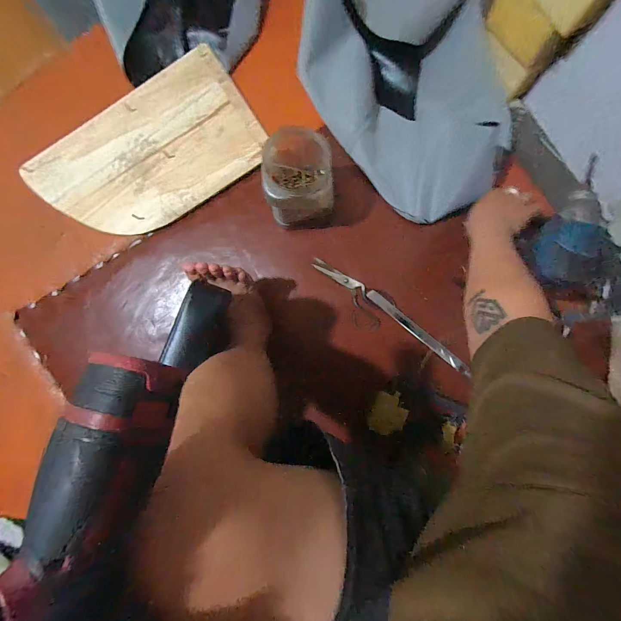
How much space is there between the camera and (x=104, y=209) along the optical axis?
64.8cm

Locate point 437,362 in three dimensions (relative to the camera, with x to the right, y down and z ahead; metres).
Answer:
(0.260, 0.107, 0.598)

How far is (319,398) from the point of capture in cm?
62.3

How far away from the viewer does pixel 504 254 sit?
420 millimetres

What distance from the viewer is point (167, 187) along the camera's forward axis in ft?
2.126

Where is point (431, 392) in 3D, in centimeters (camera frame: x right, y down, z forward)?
(24.6, 16.7, 59.4)

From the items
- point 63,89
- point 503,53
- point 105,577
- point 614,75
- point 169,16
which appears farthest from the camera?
point 63,89

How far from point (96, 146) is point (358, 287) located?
66.6 centimetres

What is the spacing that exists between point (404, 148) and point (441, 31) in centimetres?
23.2

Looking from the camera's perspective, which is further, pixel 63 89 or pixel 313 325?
pixel 63 89

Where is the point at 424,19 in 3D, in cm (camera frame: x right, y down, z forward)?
(21.9, -56.1, 56.3)

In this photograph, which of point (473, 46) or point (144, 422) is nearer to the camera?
point (144, 422)

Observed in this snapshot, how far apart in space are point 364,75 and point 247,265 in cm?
44.5

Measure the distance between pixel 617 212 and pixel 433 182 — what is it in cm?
35.3

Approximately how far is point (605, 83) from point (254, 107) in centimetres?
64.3

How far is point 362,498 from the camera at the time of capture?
0.553 metres

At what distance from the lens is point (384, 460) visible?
1.895ft

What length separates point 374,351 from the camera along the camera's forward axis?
24.78 inches

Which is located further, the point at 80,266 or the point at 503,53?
the point at 80,266

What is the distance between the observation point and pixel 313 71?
0.576 metres

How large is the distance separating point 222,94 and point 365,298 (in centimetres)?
55.1

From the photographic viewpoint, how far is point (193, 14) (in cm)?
65.3

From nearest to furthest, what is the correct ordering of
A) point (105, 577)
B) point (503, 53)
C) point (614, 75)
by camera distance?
1. point (105, 577)
2. point (614, 75)
3. point (503, 53)
